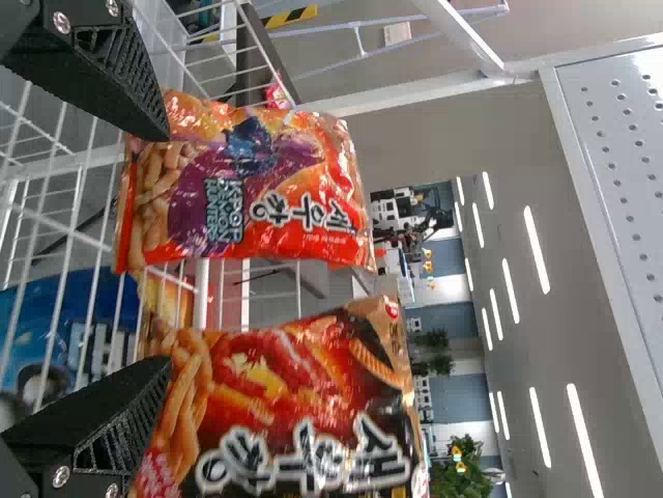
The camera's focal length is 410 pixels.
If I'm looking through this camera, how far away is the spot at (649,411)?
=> 10.6 inches.
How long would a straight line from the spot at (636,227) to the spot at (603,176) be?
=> 1.9 inches.
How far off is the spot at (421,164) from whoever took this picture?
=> 96.2 inches.
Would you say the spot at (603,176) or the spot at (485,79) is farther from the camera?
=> The spot at (485,79).
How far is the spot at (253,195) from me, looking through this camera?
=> 13.0 inches.
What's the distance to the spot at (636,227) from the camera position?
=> 12.2 inches.
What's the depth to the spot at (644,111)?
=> 13.5 inches.
